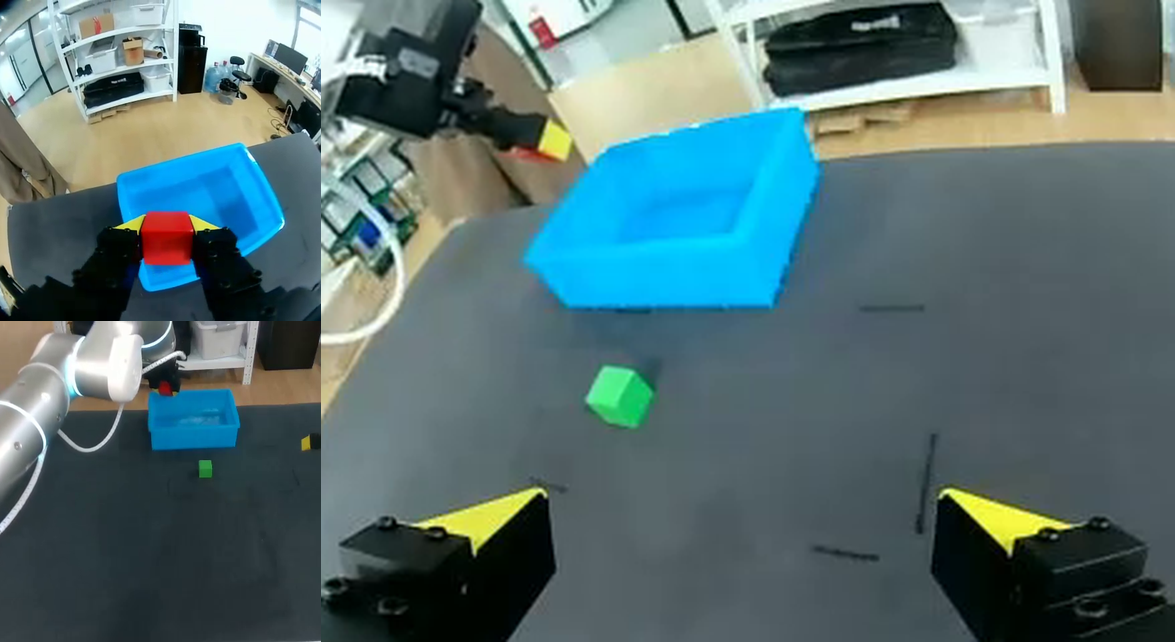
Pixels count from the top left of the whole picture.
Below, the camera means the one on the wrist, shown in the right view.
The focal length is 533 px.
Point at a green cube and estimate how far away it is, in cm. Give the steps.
Location: (620, 392)
Edge pixels: (592, 384), (650, 408)
Apparent size = sqrt((650 - 592)**2 + (408 - 384)**2) = 63 px
Real size ~ 4.5 cm
Depth = focal length * real size / apparent size = 533 * 4.5 / 63 = 38.1 cm
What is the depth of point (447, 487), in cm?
39.6
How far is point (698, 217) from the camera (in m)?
0.500
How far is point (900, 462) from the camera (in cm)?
27.5
